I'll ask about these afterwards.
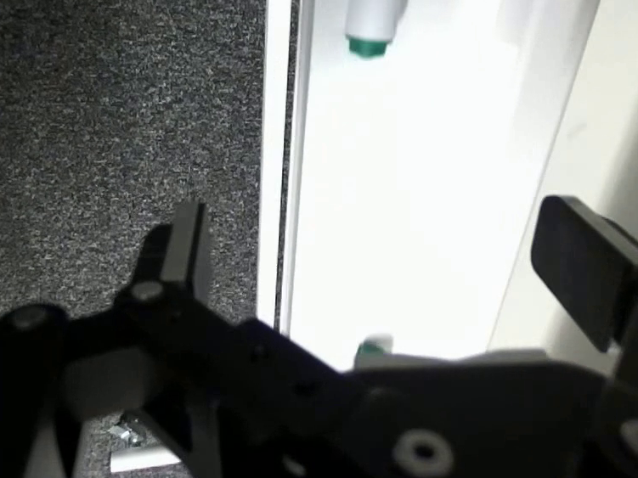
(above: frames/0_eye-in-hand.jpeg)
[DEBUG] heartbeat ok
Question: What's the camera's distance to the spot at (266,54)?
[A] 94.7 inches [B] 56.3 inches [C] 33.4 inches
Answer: C

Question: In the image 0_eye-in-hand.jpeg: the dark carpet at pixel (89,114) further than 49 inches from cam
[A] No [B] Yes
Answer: A

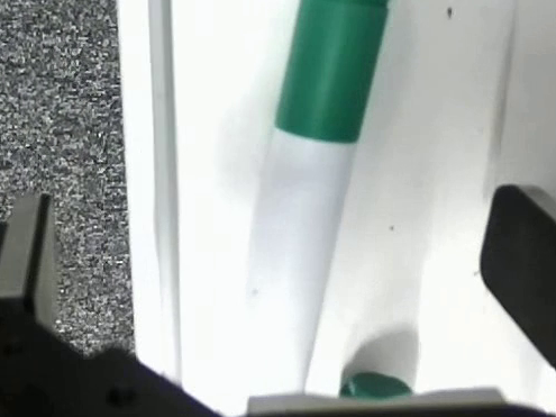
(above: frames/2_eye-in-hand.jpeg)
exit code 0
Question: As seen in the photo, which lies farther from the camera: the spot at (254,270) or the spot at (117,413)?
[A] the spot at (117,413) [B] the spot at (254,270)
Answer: B

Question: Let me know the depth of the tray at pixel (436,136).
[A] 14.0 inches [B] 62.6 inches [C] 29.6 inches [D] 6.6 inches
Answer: D

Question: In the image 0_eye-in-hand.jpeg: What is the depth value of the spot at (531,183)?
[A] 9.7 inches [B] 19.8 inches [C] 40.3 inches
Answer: A

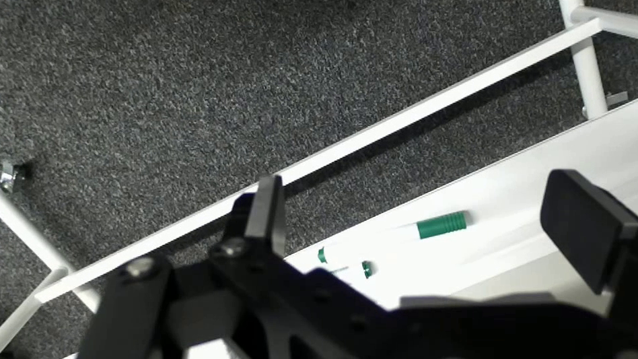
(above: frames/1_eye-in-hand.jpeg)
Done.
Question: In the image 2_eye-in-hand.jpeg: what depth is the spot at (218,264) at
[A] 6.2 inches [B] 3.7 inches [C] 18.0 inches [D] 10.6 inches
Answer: A

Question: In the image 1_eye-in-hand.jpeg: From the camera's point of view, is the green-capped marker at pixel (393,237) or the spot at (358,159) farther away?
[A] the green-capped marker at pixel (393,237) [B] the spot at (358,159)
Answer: B

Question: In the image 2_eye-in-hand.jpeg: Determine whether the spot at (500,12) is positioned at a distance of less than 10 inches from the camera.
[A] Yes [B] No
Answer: A

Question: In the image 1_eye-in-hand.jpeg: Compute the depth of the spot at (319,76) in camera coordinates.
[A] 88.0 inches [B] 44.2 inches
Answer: B

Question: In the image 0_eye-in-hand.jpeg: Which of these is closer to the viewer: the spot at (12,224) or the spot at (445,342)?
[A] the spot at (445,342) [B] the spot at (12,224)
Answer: A

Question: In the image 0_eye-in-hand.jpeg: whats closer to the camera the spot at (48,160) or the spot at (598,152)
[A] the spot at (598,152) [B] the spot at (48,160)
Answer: A

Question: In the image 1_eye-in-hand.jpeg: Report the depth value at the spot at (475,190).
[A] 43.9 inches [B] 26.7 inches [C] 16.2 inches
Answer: C

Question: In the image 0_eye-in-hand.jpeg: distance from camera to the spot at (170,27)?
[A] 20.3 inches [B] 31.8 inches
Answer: B

